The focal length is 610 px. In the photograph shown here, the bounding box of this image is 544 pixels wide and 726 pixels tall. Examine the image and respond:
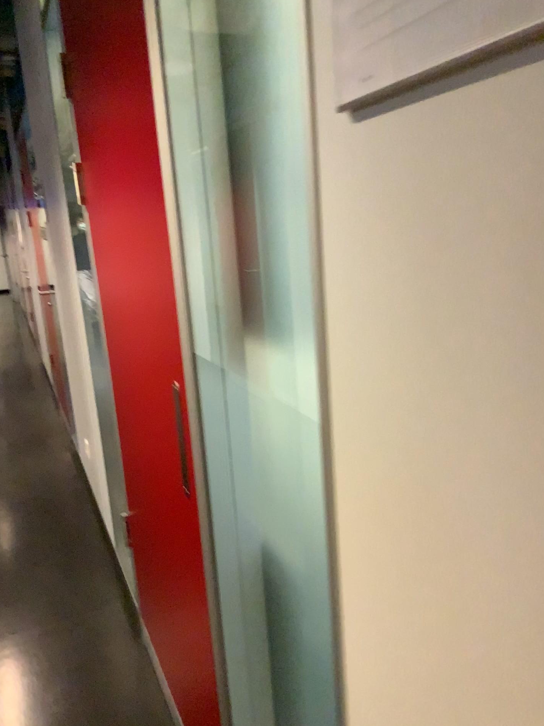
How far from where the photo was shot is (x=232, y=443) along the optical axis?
103 cm

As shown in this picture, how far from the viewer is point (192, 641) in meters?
1.34

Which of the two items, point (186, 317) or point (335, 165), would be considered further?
point (186, 317)

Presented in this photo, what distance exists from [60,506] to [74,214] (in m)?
1.71

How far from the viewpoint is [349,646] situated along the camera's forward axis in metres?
0.61

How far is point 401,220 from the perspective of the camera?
1.43 ft

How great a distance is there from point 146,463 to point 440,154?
4.21ft

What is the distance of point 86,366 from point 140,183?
182 cm

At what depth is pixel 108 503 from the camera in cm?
259

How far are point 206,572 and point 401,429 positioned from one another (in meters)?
0.80

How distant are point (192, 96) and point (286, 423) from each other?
53 cm

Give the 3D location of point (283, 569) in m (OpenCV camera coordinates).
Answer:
(0.02, 0.36, 1.06)

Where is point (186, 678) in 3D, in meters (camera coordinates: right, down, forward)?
(-0.20, 0.74, 1.43)

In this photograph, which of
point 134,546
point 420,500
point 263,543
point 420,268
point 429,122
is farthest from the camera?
point 134,546

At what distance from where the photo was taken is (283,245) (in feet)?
2.94

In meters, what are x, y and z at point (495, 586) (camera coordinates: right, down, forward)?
(0.14, 0.14, 0.39)

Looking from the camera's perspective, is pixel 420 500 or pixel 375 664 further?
pixel 375 664

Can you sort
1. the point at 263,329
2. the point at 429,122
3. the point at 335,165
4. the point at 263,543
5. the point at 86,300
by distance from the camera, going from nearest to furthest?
the point at 429,122, the point at 335,165, the point at 263,329, the point at 263,543, the point at 86,300

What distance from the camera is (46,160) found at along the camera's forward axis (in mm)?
2268

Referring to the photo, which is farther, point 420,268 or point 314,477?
point 314,477

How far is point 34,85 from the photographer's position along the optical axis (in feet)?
7.26

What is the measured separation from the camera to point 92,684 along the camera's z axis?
1986 mm

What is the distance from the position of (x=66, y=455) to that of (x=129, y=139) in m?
3.25
